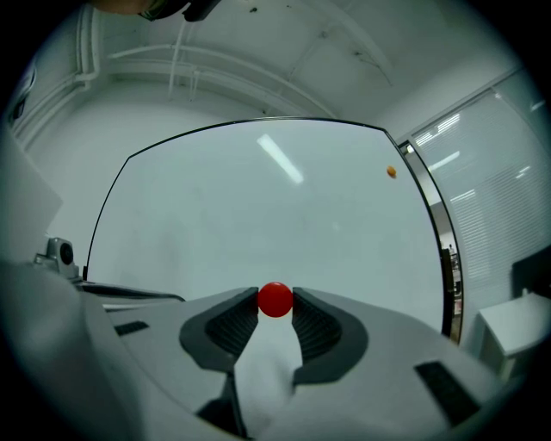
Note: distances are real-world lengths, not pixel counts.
<question>dist the spot at pixel (175, 167) to the spot at pixel (251, 109)?</question>
<answer>1972mm</answer>
<question>dist the spot at pixel (380, 133) to the spot at pixel (287, 271)?</question>
<answer>557mm</answer>
<question>dist the spot at pixel (308, 266) to the spot at pixel (249, 189)?</question>
<answer>186mm</answer>
<question>How far is the spot at pixel (249, 189) from where the picture was taken?</question>
<answer>261mm</answer>
<question>Which of the two, the spot at pixel (251, 109) or the spot at pixel (308, 266), is further from the camera?</question>
<answer>The spot at pixel (251, 109)</answer>
<question>depth of the spot at pixel (175, 167) relative to the spot at pixel (287, 271), how much more</question>
<answer>110mm</answer>
<question>Need depth of the spot at pixel (369, 139) from the camera.</question>
<answer>324mm</answer>
